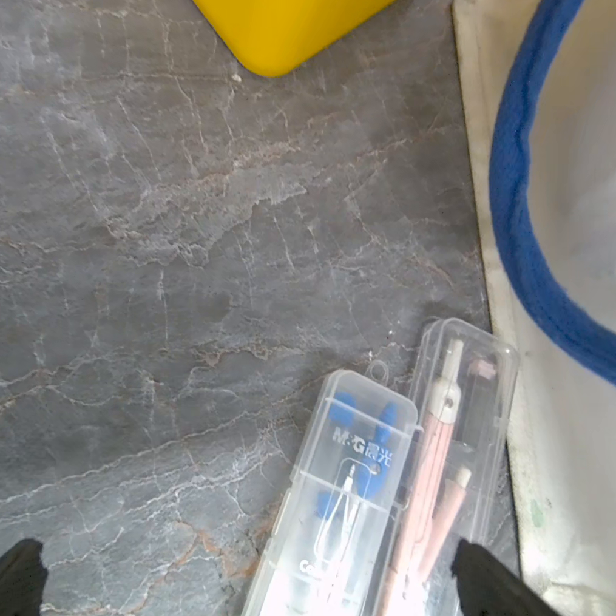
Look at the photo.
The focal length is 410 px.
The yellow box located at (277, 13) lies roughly 18.8 centimetres from the fingertips.
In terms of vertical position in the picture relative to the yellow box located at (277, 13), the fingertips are further down.
